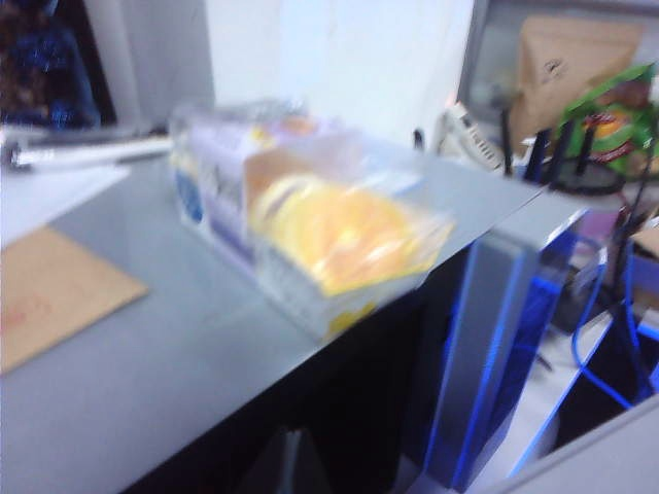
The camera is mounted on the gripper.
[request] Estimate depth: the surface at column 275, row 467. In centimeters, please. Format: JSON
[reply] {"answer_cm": 8.3}
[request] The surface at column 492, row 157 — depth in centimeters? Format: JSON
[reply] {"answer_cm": 93.5}
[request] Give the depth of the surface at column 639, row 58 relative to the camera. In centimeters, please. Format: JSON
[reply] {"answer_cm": 83.2}
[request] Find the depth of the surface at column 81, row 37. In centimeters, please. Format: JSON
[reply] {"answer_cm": 47.5}
